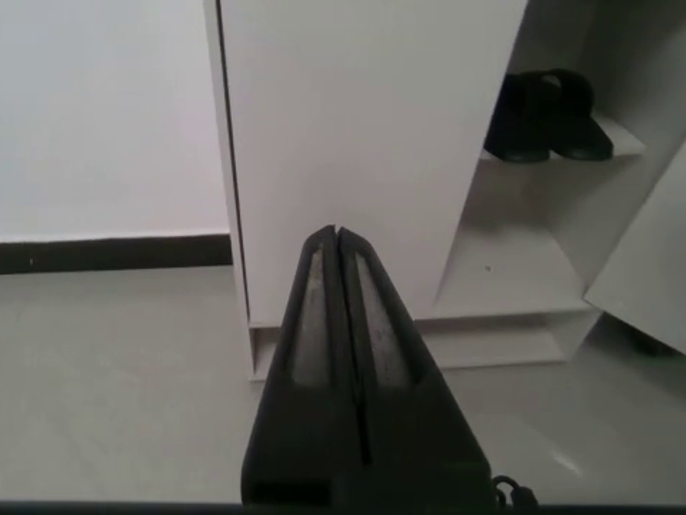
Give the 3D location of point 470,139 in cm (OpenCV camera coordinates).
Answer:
(12.1, -11.3, 46.6)

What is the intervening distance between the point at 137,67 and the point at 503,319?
2.234 ft

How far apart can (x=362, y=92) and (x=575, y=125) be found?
31.7cm

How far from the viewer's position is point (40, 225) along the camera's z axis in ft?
2.476

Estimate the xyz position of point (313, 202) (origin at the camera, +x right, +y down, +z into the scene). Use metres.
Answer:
(-0.031, -0.056, 0.480)

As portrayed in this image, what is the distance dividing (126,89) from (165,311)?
358mm

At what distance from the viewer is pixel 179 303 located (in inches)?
31.17

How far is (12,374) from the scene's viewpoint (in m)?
0.674

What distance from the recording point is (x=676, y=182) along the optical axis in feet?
1.764

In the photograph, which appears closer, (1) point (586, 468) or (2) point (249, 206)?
(2) point (249, 206)

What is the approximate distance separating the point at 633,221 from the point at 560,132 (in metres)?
0.135

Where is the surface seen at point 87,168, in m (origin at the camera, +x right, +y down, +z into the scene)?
(-0.399, -0.140, 0.702)

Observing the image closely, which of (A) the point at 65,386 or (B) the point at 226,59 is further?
(A) the point at 65,386

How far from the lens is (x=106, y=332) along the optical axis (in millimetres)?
739

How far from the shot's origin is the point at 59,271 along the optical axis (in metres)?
0.810

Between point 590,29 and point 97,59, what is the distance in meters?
0.670

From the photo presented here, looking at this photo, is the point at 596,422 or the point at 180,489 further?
the point at 596,422

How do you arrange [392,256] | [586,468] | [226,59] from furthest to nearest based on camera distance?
[586,468]
[392,256]
[226,59]

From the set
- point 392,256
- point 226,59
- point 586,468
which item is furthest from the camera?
point 586,468

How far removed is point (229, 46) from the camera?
36.0cm

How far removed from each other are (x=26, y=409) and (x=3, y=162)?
1.225 feet

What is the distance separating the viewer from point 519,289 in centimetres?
70.5

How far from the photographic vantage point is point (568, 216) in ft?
2.443
